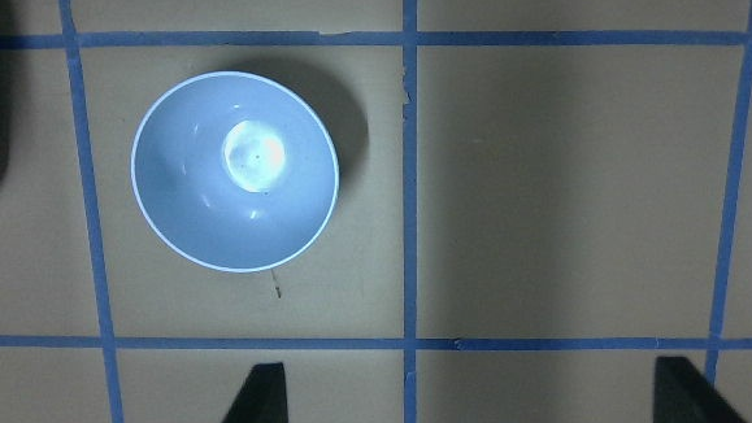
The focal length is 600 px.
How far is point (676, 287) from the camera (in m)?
0.47
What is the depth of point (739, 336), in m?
0.47
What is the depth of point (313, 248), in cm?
46.3
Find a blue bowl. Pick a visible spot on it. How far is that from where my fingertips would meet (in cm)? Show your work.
Where the fingertips would meet: at (465, 372), depth ≈ 16.0 cm
Blue bowl: at (235, 160), depth ≈ 44.5 cm
Ahead = object depth - fingertip depth = 44.5 - 16.0 = 28.5 cm
Right of the fingertips ≈ -14.8 cm
Down from the fingertips ≈ -5.5 cm
Straight-line distance = √(ahead² + right² + down²) = √(28.5² + (-14.8)² + (-5.5)²) = 32.6 cm
